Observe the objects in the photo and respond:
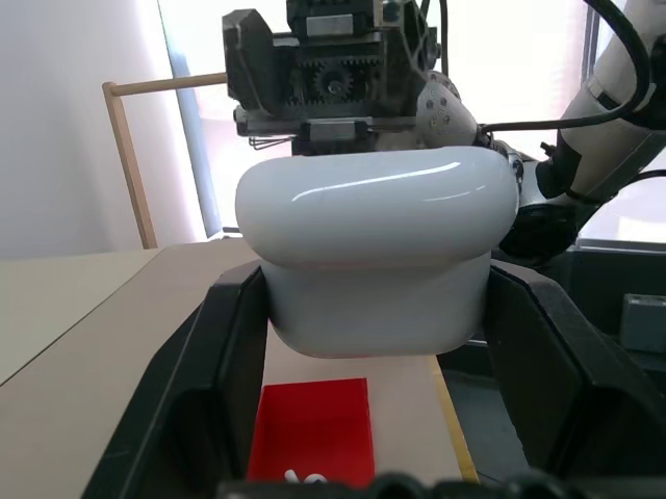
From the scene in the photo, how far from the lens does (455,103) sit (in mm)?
284

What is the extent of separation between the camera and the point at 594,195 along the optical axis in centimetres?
31.3

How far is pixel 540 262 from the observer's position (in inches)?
14.30

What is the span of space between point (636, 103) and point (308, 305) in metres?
0.255

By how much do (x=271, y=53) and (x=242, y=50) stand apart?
2.1cm

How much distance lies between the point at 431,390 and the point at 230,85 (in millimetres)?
264

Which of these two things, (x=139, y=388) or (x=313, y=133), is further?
(x=313, y=133)

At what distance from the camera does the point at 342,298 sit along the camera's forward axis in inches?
3.56

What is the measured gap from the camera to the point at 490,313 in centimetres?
9.2

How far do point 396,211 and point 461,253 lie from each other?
1.5 cm

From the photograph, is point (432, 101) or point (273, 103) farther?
point (432, 101)

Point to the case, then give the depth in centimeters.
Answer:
(375, 255), 7.8 centimeters

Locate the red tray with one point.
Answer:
(312,426)

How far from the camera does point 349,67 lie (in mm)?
152

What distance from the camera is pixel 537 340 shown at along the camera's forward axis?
7.1 cm

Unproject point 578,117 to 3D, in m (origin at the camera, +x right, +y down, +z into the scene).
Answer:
(0.166, -0.090, 0.270)

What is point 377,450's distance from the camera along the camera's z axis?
0.264 metres

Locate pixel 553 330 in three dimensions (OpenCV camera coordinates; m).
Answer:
(0.037, 0.013, 0.068)

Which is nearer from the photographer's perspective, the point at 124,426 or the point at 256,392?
the point at 124,426
